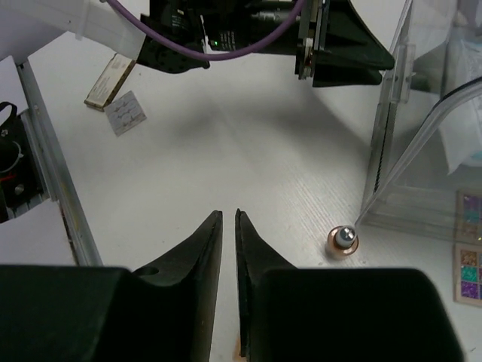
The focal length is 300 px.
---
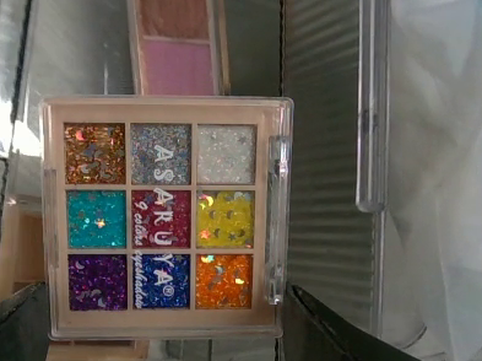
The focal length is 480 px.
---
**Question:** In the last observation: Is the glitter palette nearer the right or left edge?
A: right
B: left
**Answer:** B

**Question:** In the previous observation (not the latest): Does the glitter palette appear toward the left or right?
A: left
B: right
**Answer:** B

